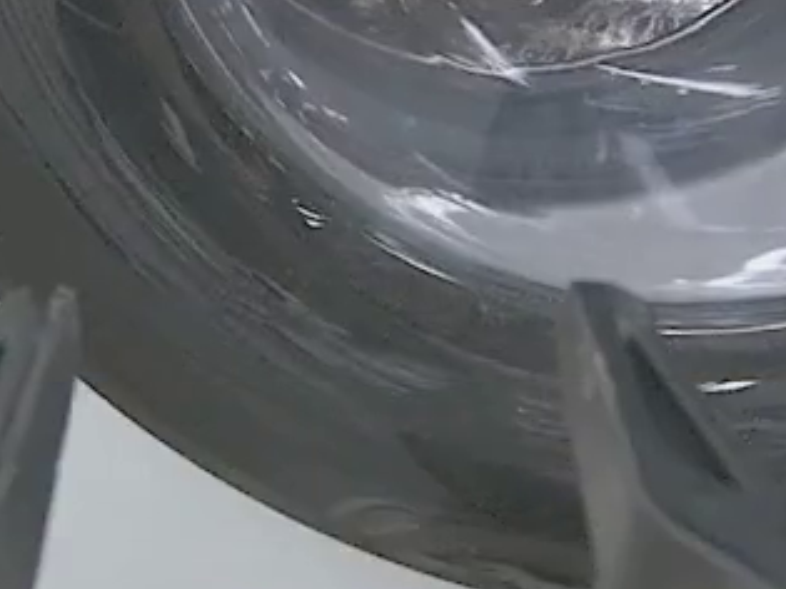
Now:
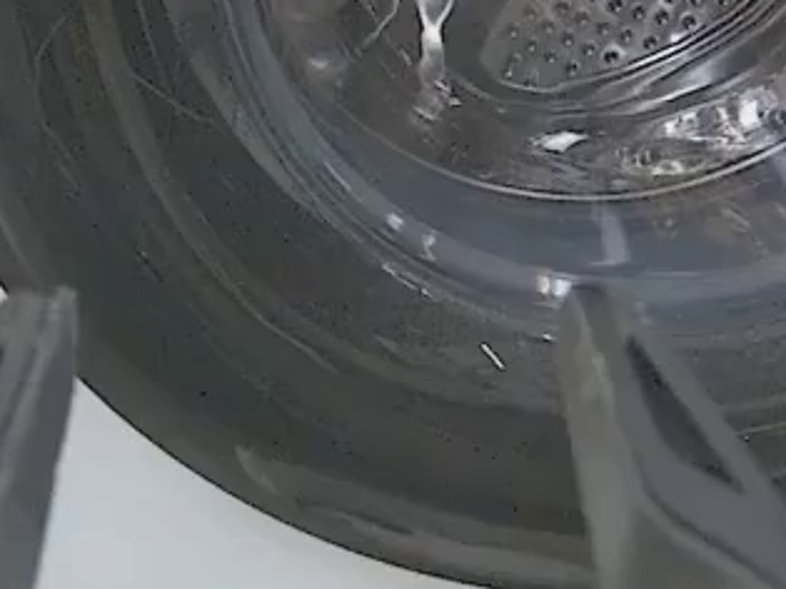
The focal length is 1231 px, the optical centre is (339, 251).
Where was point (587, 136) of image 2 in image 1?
[536, 10]
